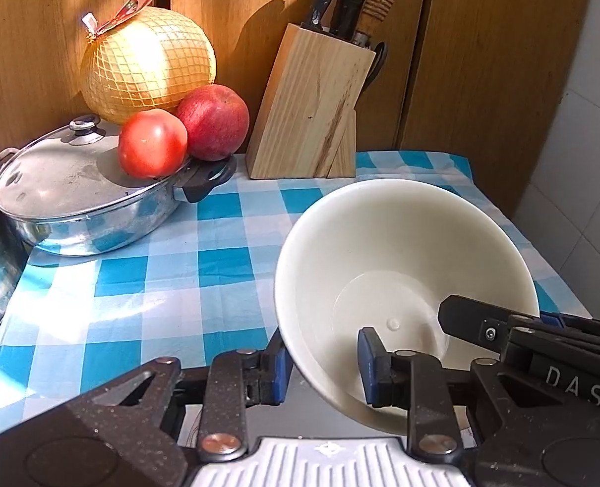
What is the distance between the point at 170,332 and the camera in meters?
0.303

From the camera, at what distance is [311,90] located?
0.446 meters

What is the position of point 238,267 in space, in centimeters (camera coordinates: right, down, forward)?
(-6.2, 2.5, 37.3)

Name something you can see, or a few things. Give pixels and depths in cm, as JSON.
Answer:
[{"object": "lidded pot", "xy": [78, 197], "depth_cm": 30.1}, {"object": "cream-white bowl", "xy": [405, 261], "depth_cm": 17.7}]

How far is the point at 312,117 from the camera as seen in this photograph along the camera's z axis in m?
0.471

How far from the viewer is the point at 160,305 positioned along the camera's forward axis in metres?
0.325

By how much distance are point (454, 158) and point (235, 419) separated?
670mm

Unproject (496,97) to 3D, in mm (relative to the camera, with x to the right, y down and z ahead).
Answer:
(356, -273, 574)

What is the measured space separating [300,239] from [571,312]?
0.389 metres

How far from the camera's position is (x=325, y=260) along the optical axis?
0.160 m

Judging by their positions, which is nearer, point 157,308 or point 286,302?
point 286,302

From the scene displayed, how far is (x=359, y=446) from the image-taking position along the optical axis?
0.059 metres

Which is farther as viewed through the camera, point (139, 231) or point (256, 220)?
point (256, 220)

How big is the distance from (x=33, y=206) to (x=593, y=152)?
2.876ft

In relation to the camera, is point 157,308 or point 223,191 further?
point 223,191

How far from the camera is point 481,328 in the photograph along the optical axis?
133mm

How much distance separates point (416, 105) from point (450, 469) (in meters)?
0.604

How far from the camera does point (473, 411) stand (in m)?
0.082
